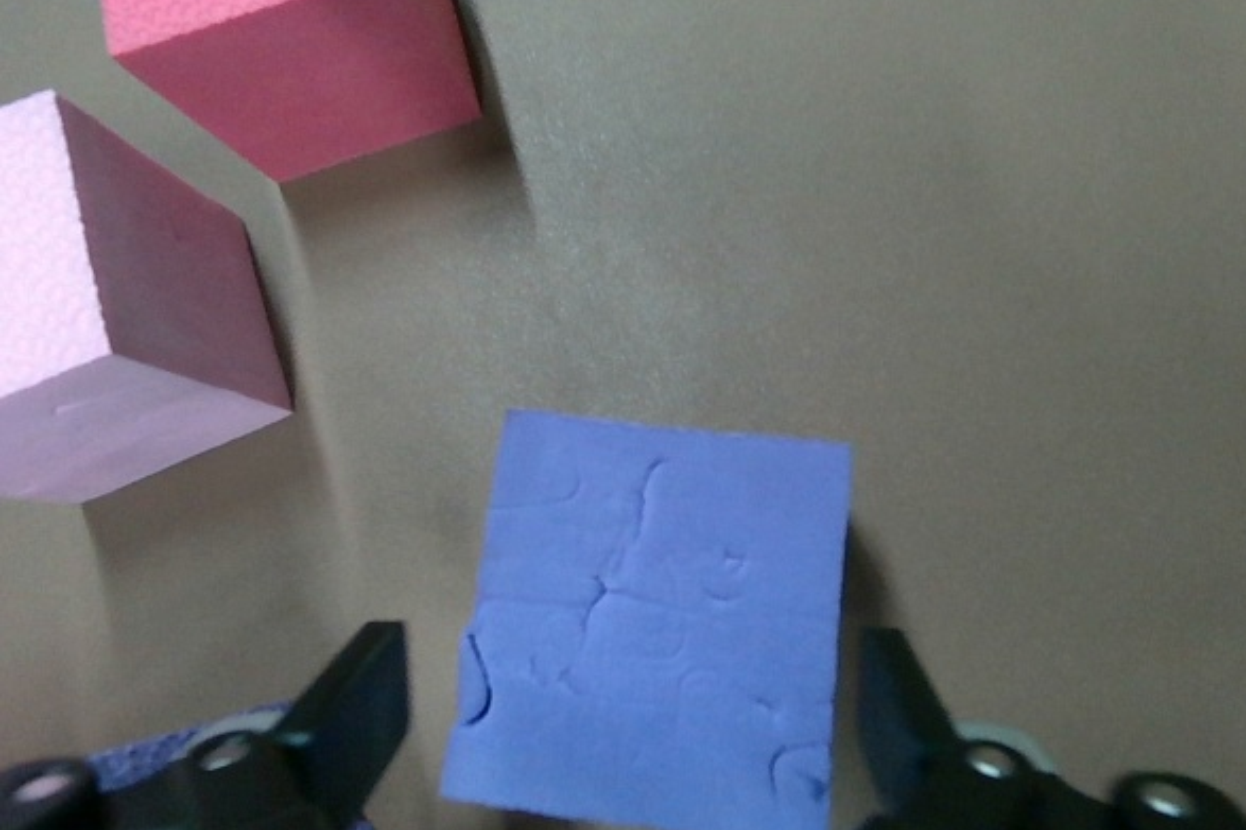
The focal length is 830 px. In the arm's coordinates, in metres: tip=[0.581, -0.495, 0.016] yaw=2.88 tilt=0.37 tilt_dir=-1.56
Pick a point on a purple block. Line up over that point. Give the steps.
Purple block: pixel (648, 682)
Going straight down, the gripper lands at: (633, 675)
Gap right in the picture: about 0.009 m
Gap up in the picture: about 0.002 m
Picture right, in the arm's axes = (cos(yaw), sin(yaw)) = (cos(2.88), sin(2.88)) = (-0.966, 0.259)
Picture up, in the arm's axes = (-sin(yaw), cos(yaw)) = (-0.259, -0.966)
Move = gap right * picture right + gap up * picture up = 0.009 * (-0.966, 0.259) + 0.002 * (-0.259, -0.966) = (-0.009, 0.000) m
Target = tip + move = (0.581, -0.495) + (-0.009, 0.000) = (0.572, -0.495) m
Distance to move = sqrt((-0.009)^2 + 0.000^2) = 0.009 m
Lined up before the move (within 0.02 m)? 0.009 < 0.02, so yes
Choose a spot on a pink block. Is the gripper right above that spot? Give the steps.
Pink block: pixel (139, 364)
Going straight down, the gripper lands at: (633, 675)
Gap right in the picture: about -0.087 m
Gap up in the picture: about 0.058 m
Picture right, in the arm's axes = (cos(yaw), sin(yaw)) = (cos(2.88), sin(2.88)) = (-0.966, 0.259)
Picture up, in the arm's axes = (-sin(yaw), cos(yaw)) = (-0.259, -0.966)
Move = gap right * picture right + gap up * picture up = -0.087 * (-0.966, 0.259) + 0.058 * (-0.259, -0.966) = (0.069, -0.079) m
Target = tip + move = (0.581, -0.495) + (0.069, -0.079) = (0.650, -0.574) m
Distance to move = sqrt(0.069^2 + (-0.079)^2) = 0.105 m
Lined up (within 0.02 m)? 0.105 >= 0.02, so no
